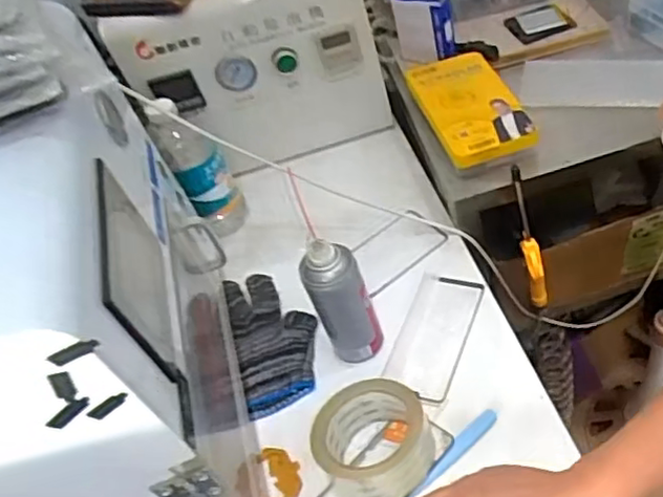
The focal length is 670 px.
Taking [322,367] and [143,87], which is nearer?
[322,367]

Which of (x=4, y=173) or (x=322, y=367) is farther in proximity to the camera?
(x=322, y=367)

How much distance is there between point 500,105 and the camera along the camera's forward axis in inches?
30.43

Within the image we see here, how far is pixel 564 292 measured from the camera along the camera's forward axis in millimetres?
892

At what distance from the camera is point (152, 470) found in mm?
489

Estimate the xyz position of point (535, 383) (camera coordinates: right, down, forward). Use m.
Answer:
(0.202, 0.132, 0.626)

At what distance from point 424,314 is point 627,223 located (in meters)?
0.32

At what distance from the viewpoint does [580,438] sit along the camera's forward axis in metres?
1.27

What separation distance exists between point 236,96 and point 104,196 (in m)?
0.38

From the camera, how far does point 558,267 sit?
0.85 metres

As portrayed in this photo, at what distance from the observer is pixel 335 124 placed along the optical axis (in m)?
0.91

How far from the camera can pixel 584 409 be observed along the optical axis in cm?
132.6

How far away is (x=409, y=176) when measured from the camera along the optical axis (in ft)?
2.83

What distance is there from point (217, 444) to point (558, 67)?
2.007ft

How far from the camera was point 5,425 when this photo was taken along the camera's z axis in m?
0.42

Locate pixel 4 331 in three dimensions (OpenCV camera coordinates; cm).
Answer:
(-15.4, 4.3, 38.7)

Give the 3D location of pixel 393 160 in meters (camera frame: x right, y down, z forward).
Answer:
(0.089, -0.114, 0.885)

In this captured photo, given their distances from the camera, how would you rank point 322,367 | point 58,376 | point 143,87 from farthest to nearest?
point 143,87, point 322,367, point 58,376

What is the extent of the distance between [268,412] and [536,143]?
0.41 m

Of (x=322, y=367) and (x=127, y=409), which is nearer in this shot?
(x=127, y=409)

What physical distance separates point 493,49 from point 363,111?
18.9 cm

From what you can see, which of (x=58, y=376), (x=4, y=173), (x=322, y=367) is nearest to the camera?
(x=58, y=376)

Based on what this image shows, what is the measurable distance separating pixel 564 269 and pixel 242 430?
0.46 meters
